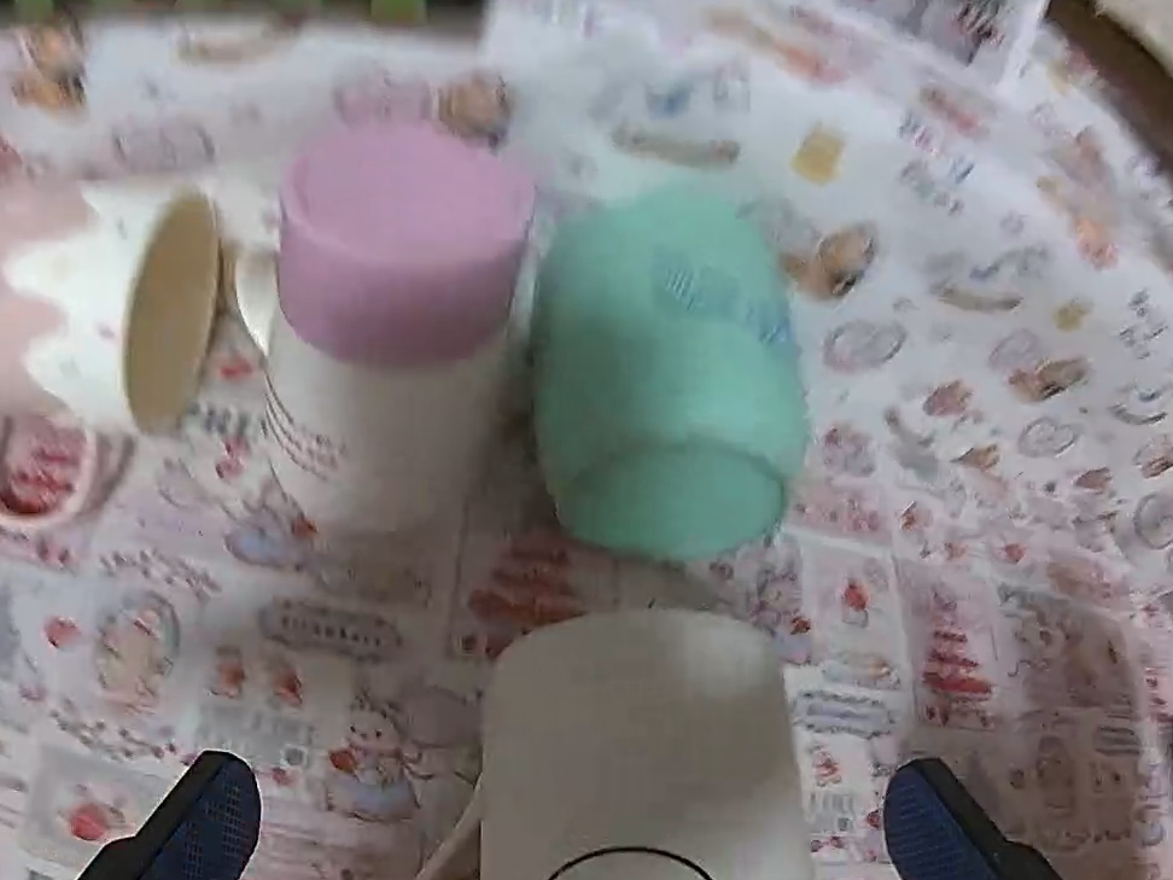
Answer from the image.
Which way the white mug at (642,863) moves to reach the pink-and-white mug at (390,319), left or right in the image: left.
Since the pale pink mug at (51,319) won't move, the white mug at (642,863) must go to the left in the image to meet it.
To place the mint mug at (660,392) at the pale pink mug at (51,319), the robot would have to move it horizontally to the left in the image.
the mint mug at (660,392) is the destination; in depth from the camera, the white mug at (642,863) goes farther
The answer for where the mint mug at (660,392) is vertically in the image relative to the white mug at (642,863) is up.
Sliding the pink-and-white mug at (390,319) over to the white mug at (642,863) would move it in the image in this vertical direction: down.
